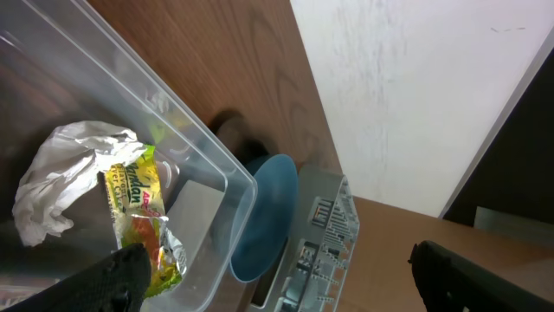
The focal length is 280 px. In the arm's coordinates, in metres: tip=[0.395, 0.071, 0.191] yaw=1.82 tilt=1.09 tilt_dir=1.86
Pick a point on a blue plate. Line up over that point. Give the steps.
Blue plate: pixel (266, 230)
Going straight down, the gripper lands at: (1, 146)
Error right in the image ≈ 0.291 m
Error up in the image ≈ -0.261 m
Image right, in the arm's axes = (cos(yaw), sin(yaw)) = (cos(1.82), sin(1.82)) = (-0.247, 0.969)
Image up, in the arm's axes = (-sin(yaw), cos(yaw)) = (-0.969, -0.247)
Move = error right × image right + error up × image up = 0.291 × (-0.247, 0.969) + (-0.261) × (-0.969, -0.247) = (0.181, 0.346) m
New position = tip + move = (0.395, 0.071) + (0.181, 0.346) = (0.576, 0.417) m
Distance to move = √(0.181² + 0.346²) = 0.390 m
Lined up before the move (within 0.02 m)? 0.390 ≥ 0.02, so no
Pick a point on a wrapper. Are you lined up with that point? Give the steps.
Wrapper: pixel (133, 186)
Going straight down, the gripper lands at: (1, 146)
Error right in the image ≈ 0.063 m
Error up in the image ≈ -0.053 m
Image right, in the arm's axes = (cos(yaw), sin(yaw)) = (cos(1.82), sin(1.82)) = (-0.247, 0.969)
Image up, in the arm's axes = (-sin(yaw), cos(yaw)) = (-0.969, -0.247)
Move = error right × image right + error up × image up = 0.063 × (-0.247, 0.969) + (-0.053) × (-0.969, -0.247) = (0.036, 0.074) m
New position = tip + move = (0.395, 0.071) + (0.036, 0.074) = (0.431, 0.145) m
Distance to move = √(0.036² + 0.074²) = 0.082 m
Lined up (within 0.02 m)? 0.082 ≥ 0.02, so no
